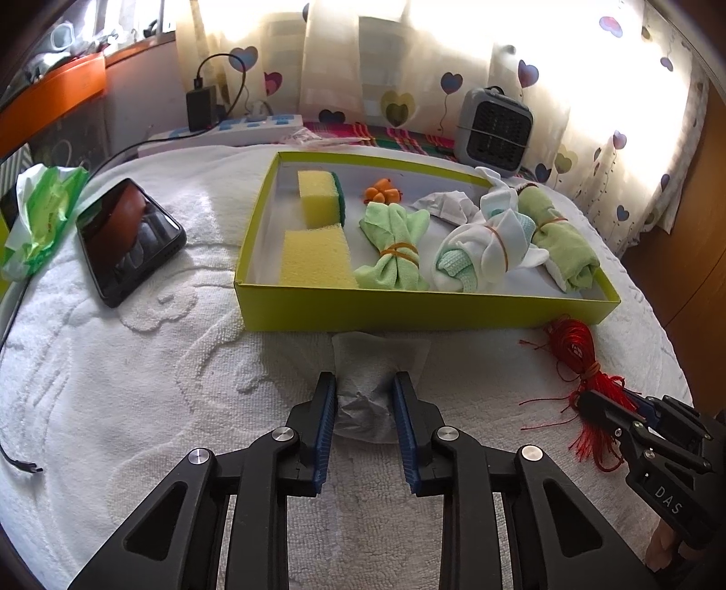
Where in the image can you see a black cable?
[17,462]

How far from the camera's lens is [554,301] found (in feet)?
0.45

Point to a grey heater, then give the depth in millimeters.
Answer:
[494, 127], 310 millimeters

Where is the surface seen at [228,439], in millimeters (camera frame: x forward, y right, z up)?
(102, -58, -57)

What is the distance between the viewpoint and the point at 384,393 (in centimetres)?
10.8

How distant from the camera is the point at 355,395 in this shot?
4.18 inches

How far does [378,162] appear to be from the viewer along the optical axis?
0.21 meters

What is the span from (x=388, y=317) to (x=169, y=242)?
0.487ft

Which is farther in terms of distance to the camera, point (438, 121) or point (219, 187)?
point (438, 121)

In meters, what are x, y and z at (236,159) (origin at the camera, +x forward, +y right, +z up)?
(0.247, -0.134, 0.160)

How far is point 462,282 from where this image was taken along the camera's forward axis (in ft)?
0.50

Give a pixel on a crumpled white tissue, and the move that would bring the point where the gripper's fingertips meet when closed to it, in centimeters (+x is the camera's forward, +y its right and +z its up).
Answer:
(376,358), offset (0.2, 0.7, 1.1)

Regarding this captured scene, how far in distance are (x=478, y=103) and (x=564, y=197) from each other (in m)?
0.23

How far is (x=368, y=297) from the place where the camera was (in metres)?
0.12

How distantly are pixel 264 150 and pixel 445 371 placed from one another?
29.1 centimetres

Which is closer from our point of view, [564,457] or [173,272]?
[564,457]

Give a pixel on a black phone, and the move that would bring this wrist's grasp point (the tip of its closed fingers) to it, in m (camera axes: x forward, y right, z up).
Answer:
(129, 240), offset (0.011, -0.162, 0.083)

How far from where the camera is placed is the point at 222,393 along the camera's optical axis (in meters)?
0.12

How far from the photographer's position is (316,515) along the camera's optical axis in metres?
0.09

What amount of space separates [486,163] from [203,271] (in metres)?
0.40

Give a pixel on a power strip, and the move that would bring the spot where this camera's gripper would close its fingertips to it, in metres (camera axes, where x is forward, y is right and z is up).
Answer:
(236, 129), offset (0.167, -0.171, 0.279)

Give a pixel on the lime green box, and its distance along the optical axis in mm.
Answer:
(408, 311), 130 mm
